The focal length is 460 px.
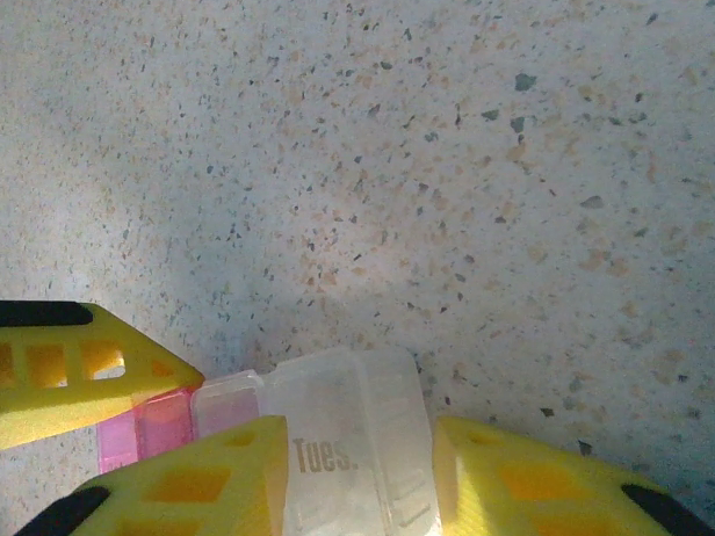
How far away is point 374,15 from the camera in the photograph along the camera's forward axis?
0.396 ft

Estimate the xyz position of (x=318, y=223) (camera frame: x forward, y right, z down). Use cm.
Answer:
(12.7, -1.1, -1.2)

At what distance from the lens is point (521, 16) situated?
0.10 m

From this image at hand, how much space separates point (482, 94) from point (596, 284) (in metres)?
0.05

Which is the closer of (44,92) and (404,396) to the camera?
(404,396)

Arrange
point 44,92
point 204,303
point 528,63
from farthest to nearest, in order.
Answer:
point 44,92 → point 204,303 → point 528,63

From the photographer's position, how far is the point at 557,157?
89 millimetres

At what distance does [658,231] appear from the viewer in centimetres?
7.8

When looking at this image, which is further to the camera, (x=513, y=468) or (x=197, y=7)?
(x=197, y=7)

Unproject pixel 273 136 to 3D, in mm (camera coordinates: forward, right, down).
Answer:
(142, -26, -41)

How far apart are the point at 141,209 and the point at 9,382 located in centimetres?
10.5

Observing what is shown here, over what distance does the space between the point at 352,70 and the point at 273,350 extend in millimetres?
82

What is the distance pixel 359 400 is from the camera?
0.282 ft

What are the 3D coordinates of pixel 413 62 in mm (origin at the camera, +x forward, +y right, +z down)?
(112, 14, -51)

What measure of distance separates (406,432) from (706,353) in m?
0.05

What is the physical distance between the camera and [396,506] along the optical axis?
8.4cm

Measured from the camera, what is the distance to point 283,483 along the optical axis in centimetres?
8.6

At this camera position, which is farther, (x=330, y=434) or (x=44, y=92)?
(x=44, y=92)

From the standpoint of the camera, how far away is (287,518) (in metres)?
0.09

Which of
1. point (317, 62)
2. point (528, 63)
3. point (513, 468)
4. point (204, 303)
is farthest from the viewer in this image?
point (204, 303)

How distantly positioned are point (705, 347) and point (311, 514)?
0.08 meters

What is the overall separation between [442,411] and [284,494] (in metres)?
0.04

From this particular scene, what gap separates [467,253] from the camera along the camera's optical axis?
0.10 metres
